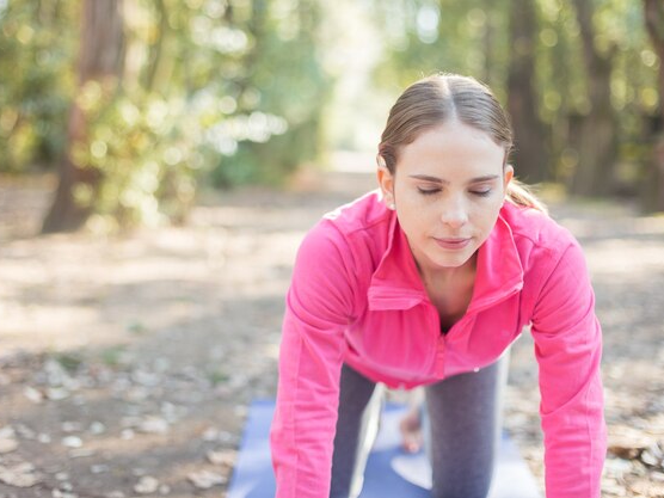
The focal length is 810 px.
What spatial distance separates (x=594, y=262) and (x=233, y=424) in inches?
181

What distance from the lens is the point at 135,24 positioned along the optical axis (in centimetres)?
836

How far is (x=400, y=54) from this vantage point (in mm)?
20590

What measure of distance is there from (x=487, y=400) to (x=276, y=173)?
1527cm

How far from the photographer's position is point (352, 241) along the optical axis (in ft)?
6.84

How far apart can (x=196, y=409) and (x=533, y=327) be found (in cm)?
208

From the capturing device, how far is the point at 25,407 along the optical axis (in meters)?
3.49

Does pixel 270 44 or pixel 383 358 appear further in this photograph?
pixel 270 44

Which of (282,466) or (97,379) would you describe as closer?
(282,466)

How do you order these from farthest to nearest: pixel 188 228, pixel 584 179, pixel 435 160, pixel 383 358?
pixel 584 179
pixel 188 228
pixel 383 358
pixel 435 160

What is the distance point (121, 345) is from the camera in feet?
15.1

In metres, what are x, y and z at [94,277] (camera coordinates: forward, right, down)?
(6.48, -1.90, 0.23)

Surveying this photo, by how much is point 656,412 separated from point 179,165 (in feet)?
20.1

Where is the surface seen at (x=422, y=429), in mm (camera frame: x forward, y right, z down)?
(3361, 372, 744)

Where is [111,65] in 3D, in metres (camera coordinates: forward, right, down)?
(8.10, -2.20, -1.84)

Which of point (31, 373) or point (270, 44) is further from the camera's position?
point (270, 44)

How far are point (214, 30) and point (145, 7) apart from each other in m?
1.04

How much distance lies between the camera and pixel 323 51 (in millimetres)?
20499

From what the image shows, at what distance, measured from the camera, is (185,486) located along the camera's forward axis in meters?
2.91

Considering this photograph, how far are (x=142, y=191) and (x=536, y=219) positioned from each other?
21.2 ft

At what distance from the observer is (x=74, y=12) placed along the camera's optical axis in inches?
620

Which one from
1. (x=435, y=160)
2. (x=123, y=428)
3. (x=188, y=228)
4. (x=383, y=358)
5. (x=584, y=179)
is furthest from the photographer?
(x=584, y=179)

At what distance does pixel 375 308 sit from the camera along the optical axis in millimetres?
2074
